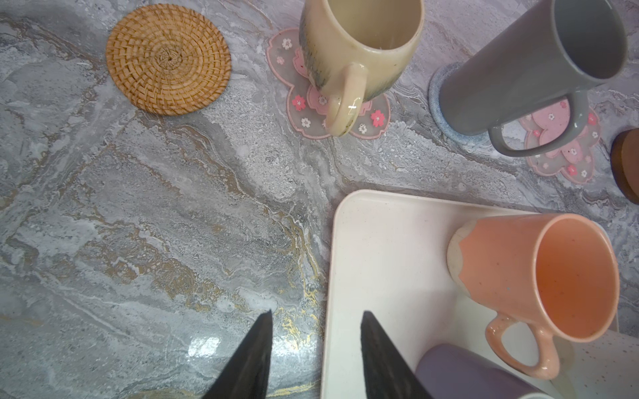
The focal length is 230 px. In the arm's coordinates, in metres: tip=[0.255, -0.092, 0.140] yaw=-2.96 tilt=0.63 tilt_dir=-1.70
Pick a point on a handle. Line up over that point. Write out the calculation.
Handle: at (577, 98)
Spot straight below the gripper: (285, 269)
Gap right in the image: about 0.218 m
Gap up in the image: about 0.132 m
Image right, in the arm's axes = (cos(yaw), sin(yaw)) = (cos(-2.96), sin(-2.96)) = (-0.984, -0.181)
Image up, in the arm's axes = (-sin(yaw), cos(yaw)) = (0.181, -0.984)
Move = gap right * image right + gap up * image up = 0.218 * (-0.984, -0.181) + 0.132 * (0.181, -0.984) = (-0.191, -0.169) m
New position = tip + move = (0.255, -0.092) + (-0.191, -0.169) = (0.064, -0.261) m
Distance to move = sqrt((-0.191)^2 + (-0.169)^2) = 0.255 m
Already lined up (within 0.02 m)? 0.255 >= 0.02, so no
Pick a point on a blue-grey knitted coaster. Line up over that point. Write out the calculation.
Blue-grey knitted coaster: at (467, 140)
Spot straight below the gripper: (285, 269)
Gap right in the image: about 0.225 m
Gap up in the image: about 0.139 m
Image right, in the arm's axes = (cos(yaw), sin(yaw)) = (cos(-2.96), sin(-2.96)) = (-0.984, -0.181)
Image up, in the arm's axes = (-sin(yaw), cos(yaw)) = (0.181, -0.984)
Move = gap right * image right + gap up * image up = 0.225 * (-0.984, -0.181) + 0.139 * (0.181, -0.984) = (-0.196, -0.178) m
New position = tip + move = (0.255, -0.092) + (-0.196, -0.178) = (0.059, -0.270) m
Distance to move = sqrt((-0.196)^2 + (-0.178)^2) = 0.265 m
Already lined up (within 0.02 m)? 0.265 >= 0.02, so no
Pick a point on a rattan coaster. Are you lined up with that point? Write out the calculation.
Rattan coaster: at (167, 49)
Spot straight below the gripper: (285, 269)
Gap right in the image: about -0.117 m
Gap up in the image: about 0.199 m
Image right, in the arm's axes = (cos(yaw), sin(yaw)) = (cos(-2.96), sin(-2.96)) = (-0.984, -0.181)
Image up, in the arm's axes = (-sin(yaw), cos(yaw)) = (0.181, -0.984)
Move = gap right * image right + gap up * image up = -0.117 * (-0.984, -0.181) + 0.199 * (0.181, -0.984) = (0.151, -0.175) m
New position = tip + move = (0.255, -0.092) + (0.151, -0.175) = (0.406, -0.267) m
Distance to move = sqrt(0.151^2 + (-0.175)^2) = 0.231 m
Lined up (within 0.02 m)? 0.231 >= 0.02, so no
